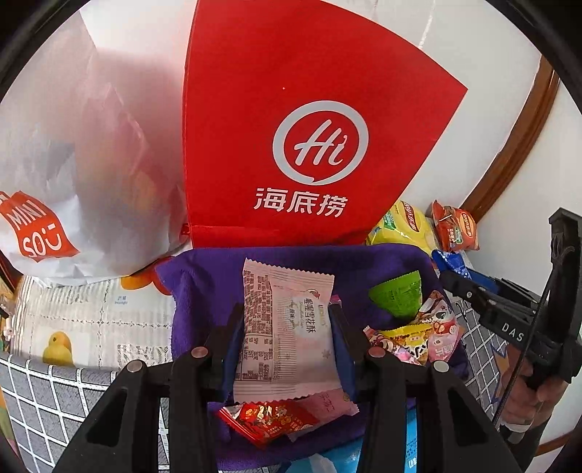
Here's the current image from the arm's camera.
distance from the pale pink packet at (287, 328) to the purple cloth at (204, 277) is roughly 14.3 cm
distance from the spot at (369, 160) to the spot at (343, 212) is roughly 6.8 cm
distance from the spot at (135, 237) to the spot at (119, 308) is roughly 8.3 cm
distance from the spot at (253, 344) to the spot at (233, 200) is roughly 14.5 cm
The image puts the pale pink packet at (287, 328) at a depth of 9.9 cm.
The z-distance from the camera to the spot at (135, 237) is 17.9 cm.
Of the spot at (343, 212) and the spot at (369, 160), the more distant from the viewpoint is the spot at (343, 212).
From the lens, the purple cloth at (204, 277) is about 21.4 cm away.
